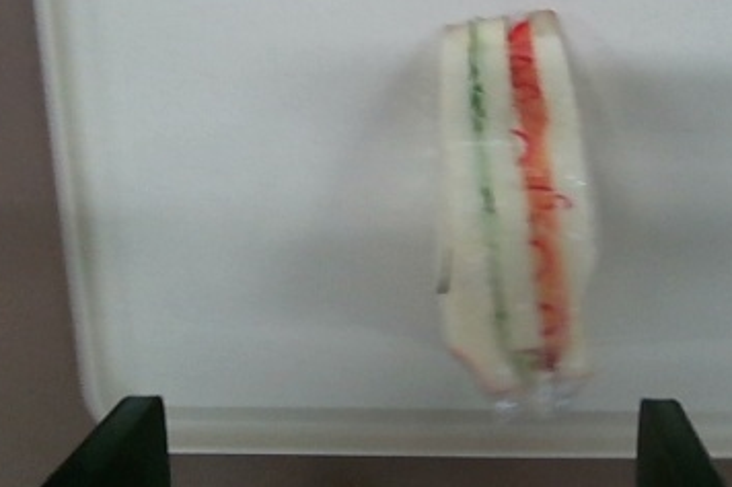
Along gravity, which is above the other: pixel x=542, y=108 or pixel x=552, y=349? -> Pixel x=552, y=349.
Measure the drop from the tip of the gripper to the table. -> 0.189 m.
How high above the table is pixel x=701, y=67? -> 0.000 m.
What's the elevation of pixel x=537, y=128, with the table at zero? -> 0.041 m.
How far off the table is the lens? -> 0.331 m.
